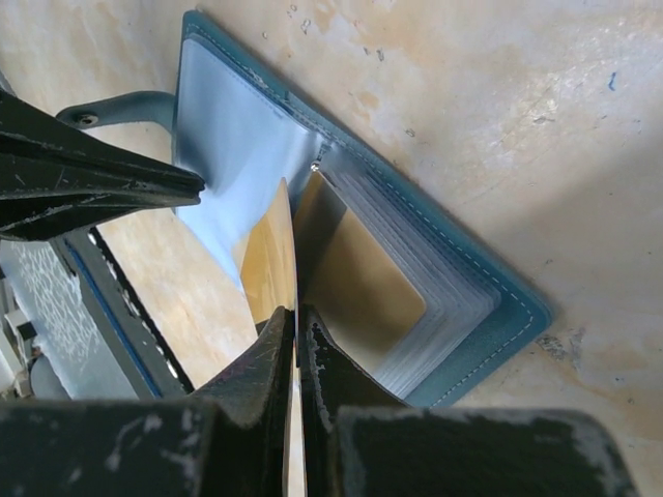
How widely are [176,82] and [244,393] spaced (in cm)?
15.8

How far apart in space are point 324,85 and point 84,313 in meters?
0.411

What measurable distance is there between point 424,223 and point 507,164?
1.03 inches

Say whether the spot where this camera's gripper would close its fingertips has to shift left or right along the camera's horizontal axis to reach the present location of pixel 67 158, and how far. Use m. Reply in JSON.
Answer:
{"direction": "left", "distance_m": 0.083}

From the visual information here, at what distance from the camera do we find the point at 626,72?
87mm

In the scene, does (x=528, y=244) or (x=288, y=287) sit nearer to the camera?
(x=528, y=244)

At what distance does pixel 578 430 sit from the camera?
0.033m

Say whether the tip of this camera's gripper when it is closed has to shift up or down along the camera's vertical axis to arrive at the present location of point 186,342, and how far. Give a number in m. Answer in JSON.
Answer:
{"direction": "down", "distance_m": 0.042}

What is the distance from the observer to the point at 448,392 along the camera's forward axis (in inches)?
5.55

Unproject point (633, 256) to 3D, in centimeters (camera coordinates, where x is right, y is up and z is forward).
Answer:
(6.5, -0.2, 9.8)

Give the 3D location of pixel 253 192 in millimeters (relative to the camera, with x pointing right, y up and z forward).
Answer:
(-30, 21, 168)

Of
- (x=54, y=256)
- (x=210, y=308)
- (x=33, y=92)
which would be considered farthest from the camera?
(x=54, y=256)

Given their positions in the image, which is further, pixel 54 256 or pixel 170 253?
pixel 54 256

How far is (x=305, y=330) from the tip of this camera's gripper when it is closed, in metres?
0.032

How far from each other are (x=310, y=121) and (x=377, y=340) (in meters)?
0.070

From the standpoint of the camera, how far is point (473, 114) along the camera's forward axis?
0.110 metres

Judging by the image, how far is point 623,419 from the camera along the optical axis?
11.4cm

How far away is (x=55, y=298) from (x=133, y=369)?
206 mm

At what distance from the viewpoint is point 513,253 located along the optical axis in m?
0.116

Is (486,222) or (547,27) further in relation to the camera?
(486,222)

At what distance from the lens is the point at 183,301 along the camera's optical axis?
276 mm

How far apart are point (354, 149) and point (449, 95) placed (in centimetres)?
3.3

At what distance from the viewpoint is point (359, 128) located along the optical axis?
0.134m

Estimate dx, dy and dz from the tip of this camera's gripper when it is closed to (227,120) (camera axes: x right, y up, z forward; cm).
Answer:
(-2.7, 6.8, 1.4)

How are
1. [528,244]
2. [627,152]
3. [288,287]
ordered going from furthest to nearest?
[288,287] → [528,244] → [627,152]

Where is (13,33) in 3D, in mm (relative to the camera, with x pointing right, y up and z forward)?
(-226, 153, 305)

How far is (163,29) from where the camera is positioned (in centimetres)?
18.2
